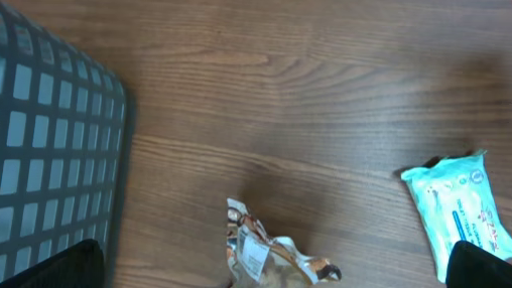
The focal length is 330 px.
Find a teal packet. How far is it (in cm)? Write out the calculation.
Pixel: (449, 187)
Edges: (424, 227), (494, 202)
Size in pixels = sqrt((494 - 424)^2 + (227 - 202)^2) = 74 px
Physical size ≈ 7.0 cm
Distance = focal length * physical size / size in pixels = 330 * 7.0 / 74 = 31.2 cm
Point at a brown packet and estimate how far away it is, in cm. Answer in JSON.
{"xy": [274, 272], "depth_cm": 31.0}
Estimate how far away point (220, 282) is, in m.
0.399
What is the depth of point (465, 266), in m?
0.080
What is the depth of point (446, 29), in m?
0.367
